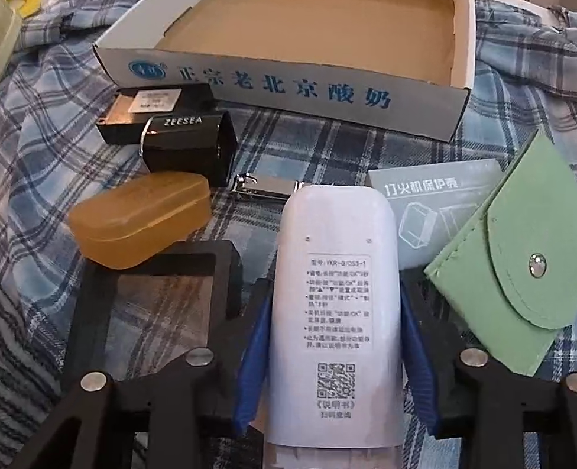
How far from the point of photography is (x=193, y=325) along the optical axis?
0.479 ft

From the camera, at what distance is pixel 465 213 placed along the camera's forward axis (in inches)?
5.22

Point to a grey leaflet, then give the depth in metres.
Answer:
(427, 202), 0.137 metres

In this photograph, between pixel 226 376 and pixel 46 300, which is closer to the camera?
pixel 226 376

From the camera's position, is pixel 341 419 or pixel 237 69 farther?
pixel 237 69

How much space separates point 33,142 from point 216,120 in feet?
0.51

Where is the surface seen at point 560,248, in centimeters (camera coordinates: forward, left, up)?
(11.9, -11.1, -0.9)

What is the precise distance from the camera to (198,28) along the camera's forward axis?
257 millimetres

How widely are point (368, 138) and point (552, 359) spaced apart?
0.14m

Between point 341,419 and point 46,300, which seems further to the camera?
point 46,300

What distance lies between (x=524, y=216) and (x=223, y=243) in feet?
0.39

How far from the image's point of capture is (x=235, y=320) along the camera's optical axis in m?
0.10

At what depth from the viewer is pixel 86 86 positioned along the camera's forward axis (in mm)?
251

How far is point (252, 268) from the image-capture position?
6.15 inches

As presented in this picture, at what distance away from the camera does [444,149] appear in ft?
0.57

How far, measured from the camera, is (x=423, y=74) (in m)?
0.20

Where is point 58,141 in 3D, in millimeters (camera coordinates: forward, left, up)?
(219, 169, 61)

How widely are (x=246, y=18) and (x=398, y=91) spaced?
170 mm
